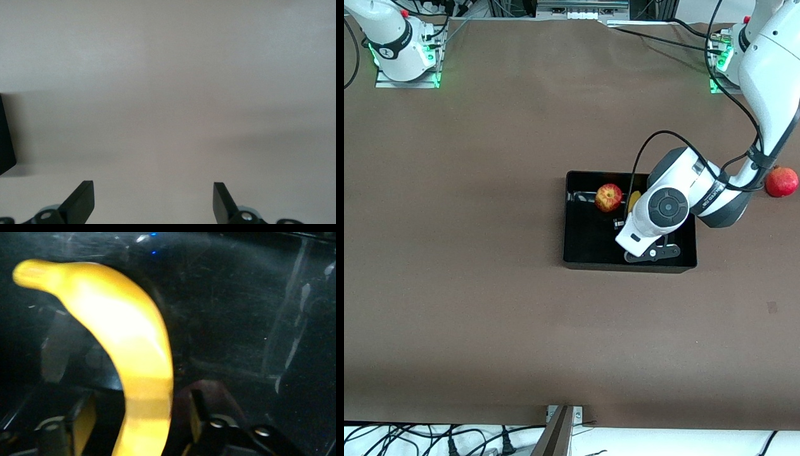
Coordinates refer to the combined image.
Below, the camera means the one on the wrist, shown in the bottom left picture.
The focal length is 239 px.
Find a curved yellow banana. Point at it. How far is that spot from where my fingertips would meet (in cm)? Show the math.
Where the fingertips would meet: pixel (142, 401), depth ≈ 16.4 cm
Curved yellow banana: pixel (124, 339), depth ≈ 13.4 cm
Forward = object depth - fingertip depth = 13.4 - 16.4 = -3.0 cm
Right of the fingertips ≈ -0.8 cm
Down from the fingertips ≈ -4.6 cm
Straight-line distance = sqrt(forward^2 + right^2 + down^2) = sqrt((-3.0)^2 + (-0.8)^2 + (-4.6)^2) = 5.5 cm
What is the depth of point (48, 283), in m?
0.135
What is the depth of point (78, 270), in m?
0.130
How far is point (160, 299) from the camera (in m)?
0.158
